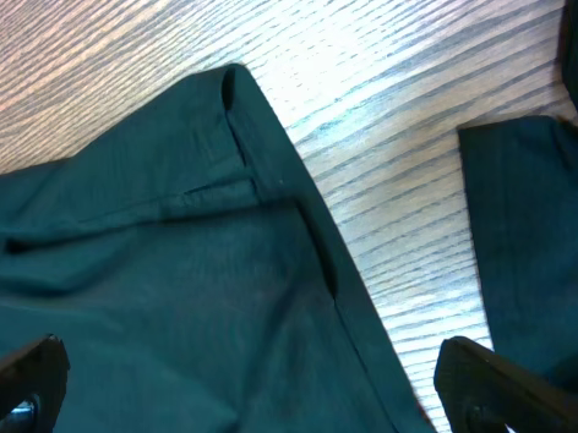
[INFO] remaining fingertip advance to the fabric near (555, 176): 106 millimeters
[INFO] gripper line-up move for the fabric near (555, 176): right by 144 millimeters, up by 9 millimeters
